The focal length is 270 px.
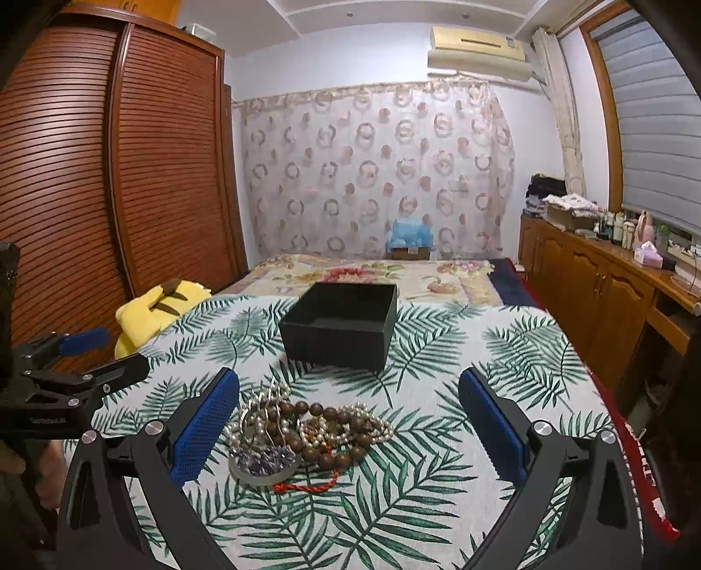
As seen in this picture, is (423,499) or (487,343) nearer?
(423,499)

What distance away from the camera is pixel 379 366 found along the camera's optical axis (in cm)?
30.4

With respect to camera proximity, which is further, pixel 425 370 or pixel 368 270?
pixel 368 270

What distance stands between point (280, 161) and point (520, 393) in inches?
93.19

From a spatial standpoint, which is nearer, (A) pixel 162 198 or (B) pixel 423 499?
(B) pixel 423 499

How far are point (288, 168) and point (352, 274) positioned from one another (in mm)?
1309

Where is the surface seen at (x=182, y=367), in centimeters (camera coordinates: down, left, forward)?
(10.3, 24.1, 32.7)

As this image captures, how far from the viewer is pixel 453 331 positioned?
14.39 inches

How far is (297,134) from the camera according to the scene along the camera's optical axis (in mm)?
1964

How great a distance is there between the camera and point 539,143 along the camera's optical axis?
5.165 feet

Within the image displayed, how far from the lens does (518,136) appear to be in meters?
1.613

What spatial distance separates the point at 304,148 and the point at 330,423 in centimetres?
226.0

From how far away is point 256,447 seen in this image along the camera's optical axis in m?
0.202

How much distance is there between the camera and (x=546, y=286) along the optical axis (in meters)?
1.520

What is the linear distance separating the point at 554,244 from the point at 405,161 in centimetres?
129.2

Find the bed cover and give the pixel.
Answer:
[482,364]

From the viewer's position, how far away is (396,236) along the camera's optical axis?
2137 mm

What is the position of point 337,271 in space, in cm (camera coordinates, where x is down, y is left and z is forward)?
(-13.1, 6.5, 145.6)
